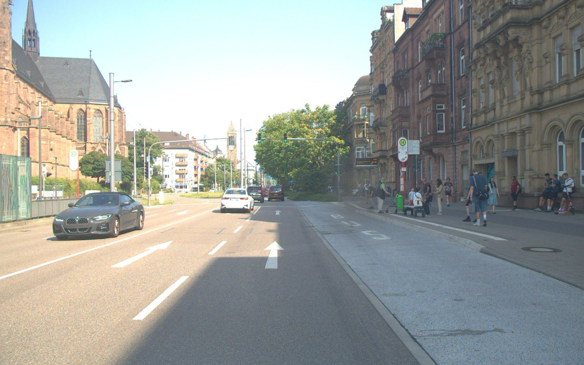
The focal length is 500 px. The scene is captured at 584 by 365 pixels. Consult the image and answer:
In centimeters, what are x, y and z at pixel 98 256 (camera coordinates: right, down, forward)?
(-433, 158, 1125)

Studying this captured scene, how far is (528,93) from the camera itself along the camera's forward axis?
25.6m

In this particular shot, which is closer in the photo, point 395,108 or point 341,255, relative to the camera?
point 341,255

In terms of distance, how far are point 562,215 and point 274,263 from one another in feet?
47.9

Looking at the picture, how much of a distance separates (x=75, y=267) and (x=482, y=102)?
29420 mm

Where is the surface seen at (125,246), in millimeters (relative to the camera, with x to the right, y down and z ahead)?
(-4427, 1607, 13372)

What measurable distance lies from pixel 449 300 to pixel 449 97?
3329 centimetres

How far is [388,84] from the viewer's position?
191 ft

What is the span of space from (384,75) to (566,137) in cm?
4038

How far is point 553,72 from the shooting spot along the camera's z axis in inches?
948

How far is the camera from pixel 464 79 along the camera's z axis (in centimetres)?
3516

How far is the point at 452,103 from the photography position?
1469 inches

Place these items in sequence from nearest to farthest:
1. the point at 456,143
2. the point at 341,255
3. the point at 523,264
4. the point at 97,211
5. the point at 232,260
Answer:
the point at 523,264 < the point at 232,260 < the point at 341,255 < the point at 97,211 < the point at 456,143

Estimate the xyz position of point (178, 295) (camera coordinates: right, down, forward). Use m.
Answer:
(-1.60, 1.52, 7.14)

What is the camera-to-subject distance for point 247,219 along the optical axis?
983 inches

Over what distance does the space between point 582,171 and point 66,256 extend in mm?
21306

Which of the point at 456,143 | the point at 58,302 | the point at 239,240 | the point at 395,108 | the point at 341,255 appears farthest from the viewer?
the point at 395,108

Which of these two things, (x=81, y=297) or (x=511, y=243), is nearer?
(x=81, y=297)

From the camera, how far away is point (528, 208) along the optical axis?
25506 mm

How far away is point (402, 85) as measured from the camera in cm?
4932

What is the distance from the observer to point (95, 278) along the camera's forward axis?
8.49 meters

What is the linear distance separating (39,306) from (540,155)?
24.3m

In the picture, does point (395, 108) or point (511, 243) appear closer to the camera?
point (511, 243)
